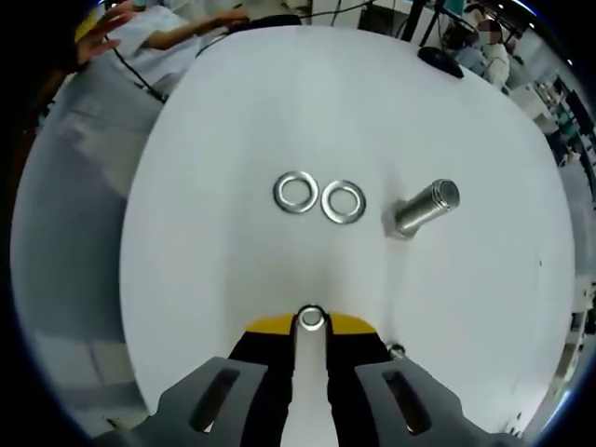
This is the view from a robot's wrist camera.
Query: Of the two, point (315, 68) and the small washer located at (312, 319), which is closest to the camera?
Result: small washer located at (312, 319)
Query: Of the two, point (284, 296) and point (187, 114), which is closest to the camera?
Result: point (284, 296)
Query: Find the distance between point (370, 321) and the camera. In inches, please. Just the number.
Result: 5.2
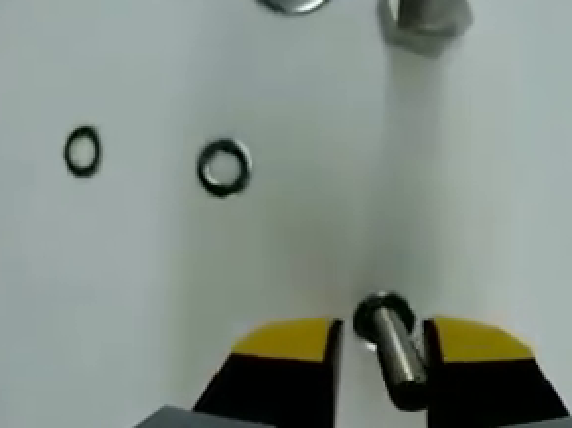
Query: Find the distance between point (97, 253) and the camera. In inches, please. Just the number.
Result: 5.8
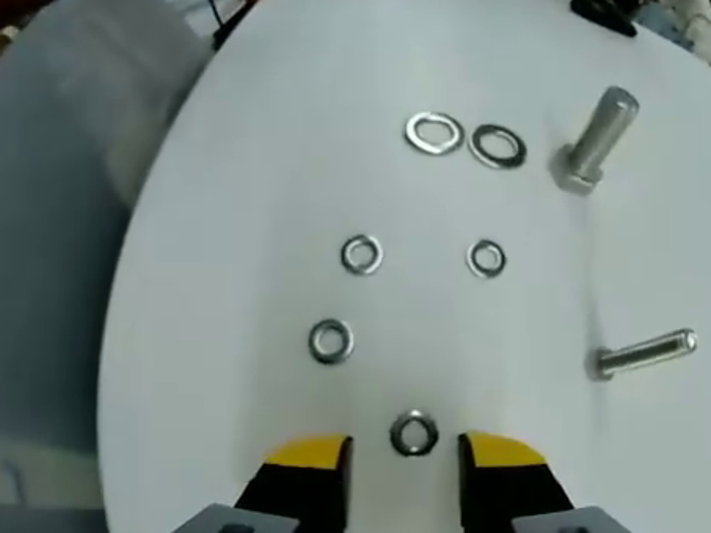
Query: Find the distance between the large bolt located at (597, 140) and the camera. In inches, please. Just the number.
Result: 4.9
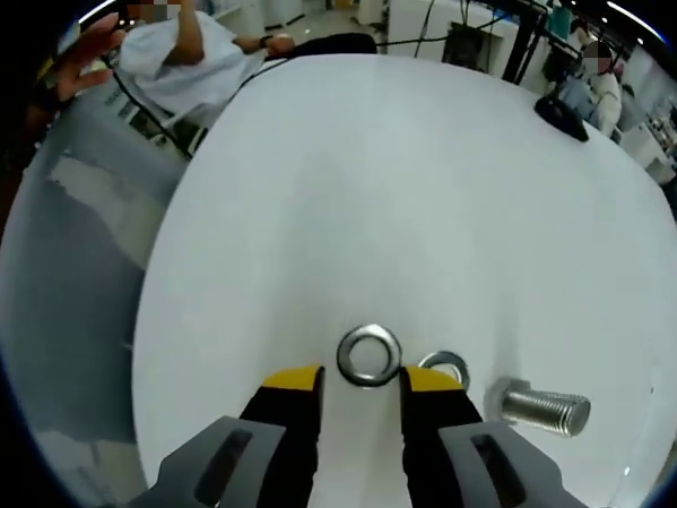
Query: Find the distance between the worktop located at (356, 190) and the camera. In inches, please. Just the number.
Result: 6.4
